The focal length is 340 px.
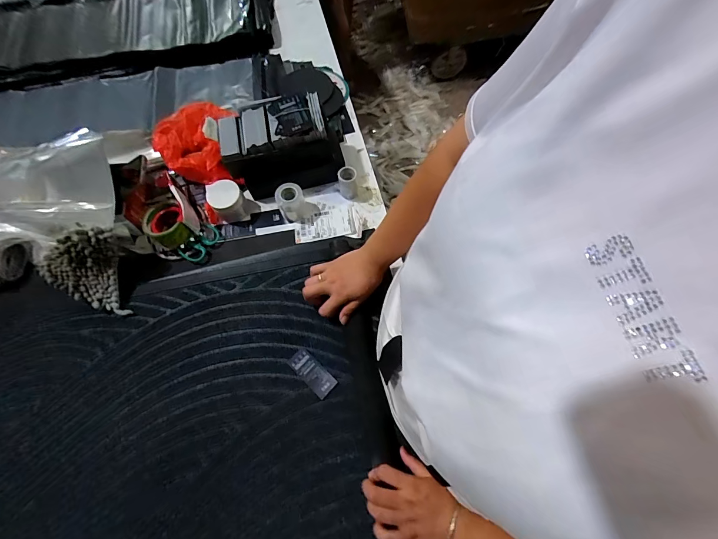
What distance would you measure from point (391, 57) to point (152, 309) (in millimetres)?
1795

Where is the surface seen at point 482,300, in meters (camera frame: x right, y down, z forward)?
(0.077, 0.019, 0.212)

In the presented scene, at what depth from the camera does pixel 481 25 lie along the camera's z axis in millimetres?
1518

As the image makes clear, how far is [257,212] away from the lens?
2.422 ft

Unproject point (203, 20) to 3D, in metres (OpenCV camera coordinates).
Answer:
(-0.395, -0.633, 0.860)

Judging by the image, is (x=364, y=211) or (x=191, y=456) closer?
(x=191, y=456)

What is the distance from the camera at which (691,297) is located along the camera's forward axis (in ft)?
0.474

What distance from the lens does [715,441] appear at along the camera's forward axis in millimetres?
130

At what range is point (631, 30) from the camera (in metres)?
0.161

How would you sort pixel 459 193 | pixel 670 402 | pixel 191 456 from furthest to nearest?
1. pixel 191 456
2. pixel 459 193
3. pixel 670 402

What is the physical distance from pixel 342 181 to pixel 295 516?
1.970ft

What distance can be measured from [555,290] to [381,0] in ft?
7.980

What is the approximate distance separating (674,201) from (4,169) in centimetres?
110.3

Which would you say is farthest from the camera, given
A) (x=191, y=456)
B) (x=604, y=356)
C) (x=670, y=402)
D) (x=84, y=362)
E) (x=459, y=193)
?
(x=84, y=362)

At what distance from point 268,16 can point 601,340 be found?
43.36 inches

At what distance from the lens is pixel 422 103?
69.11 inches

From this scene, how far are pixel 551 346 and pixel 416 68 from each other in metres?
1.990

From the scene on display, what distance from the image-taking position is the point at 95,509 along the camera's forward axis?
1.735ft

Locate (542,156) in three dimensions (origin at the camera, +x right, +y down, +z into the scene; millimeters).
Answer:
(103, -63, 189)

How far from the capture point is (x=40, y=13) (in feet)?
2.891

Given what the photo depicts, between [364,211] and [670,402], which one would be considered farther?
[364,211]

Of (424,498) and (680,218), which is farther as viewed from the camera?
(424,498)

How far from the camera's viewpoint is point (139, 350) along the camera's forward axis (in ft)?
2.023
